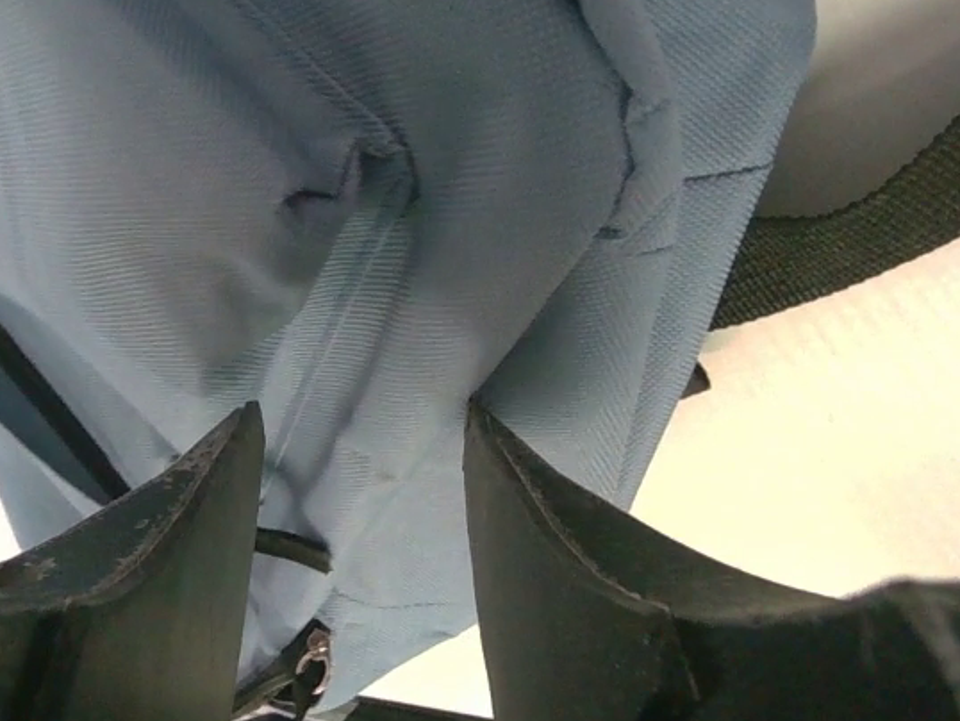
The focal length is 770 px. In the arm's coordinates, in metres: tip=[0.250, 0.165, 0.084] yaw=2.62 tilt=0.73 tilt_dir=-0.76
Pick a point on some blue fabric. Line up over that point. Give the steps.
Blue fabric: at (323, 156)
Going straight down, the gripper lands at: (382, 404)
Gap right in the picture ≈ -0.012 m
Gap up in the picture ≈ 0.051 m
Picture right, in the arm's axes = (cos(yaw), sin(yaw)) = (cos(2.62), sin(2.62)) = (-0.867, 0.498)
Picture up, in the arm's axes = (-sin(yaw), cos(yaw)) = (-0.498, -0.867)
Move = gap right · picture right + gap up · picture up = -0.012 · (-0.867, 0.498) + 0.051 · (-0.498, -0.867) = (-0.015, -0.050) m
New position = tip + move = (0.250, 0.165) + (-0.015, -0.050) = (0.235, 0.115) m
Distance to move = √((-0.015)² + (-0.050)²) = 0.052 m
Already lined up (within 0.02 m)? 0.052 ≥ 0.02, so no
